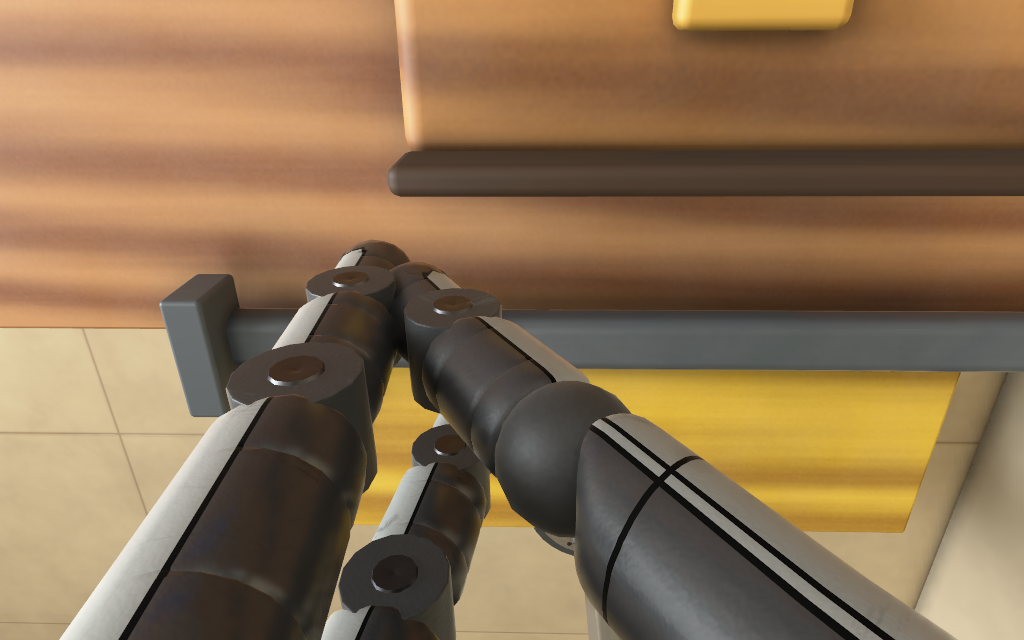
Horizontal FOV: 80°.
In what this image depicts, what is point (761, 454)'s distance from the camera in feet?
0.93

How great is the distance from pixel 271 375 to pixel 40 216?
10.12 inches

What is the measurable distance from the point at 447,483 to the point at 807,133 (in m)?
0.16

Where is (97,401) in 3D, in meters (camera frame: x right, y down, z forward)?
(-0.862, 0.169, 1.274)

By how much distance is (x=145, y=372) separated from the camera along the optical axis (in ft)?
4.07

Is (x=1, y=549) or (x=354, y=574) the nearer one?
(x=354, y=574)

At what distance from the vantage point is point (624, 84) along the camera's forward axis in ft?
0.64

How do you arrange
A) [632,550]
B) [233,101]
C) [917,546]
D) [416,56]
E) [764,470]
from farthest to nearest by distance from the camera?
[917,546]
[764,470]
[233,101]
[416,56]
[632,550]

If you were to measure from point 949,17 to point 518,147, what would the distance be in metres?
0.14

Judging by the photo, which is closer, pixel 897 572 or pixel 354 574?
pixel 354 574

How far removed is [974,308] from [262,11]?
0.32m

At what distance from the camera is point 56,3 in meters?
0.23

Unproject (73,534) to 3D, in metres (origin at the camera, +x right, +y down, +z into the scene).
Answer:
(-1.030, 0.504, 1.440)

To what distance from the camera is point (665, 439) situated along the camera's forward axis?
6.7 cm

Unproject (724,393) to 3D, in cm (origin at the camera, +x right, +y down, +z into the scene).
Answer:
(9.3, 3.2, 26.9)

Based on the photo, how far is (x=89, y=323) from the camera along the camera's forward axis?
286 mm

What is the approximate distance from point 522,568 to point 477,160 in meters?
1.41

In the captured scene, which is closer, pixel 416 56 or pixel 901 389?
pixel 416 56

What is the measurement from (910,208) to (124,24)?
31.7cm

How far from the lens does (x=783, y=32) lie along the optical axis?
0.19m

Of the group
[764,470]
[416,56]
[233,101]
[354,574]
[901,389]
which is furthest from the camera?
[764,470]

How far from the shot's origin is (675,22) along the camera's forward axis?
0.18 meters

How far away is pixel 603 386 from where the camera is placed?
0.27 meters
